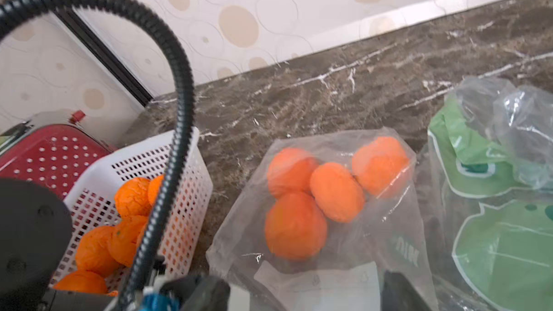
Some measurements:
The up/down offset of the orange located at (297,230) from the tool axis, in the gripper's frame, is 7 inches down.
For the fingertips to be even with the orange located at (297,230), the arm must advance 8 inches.
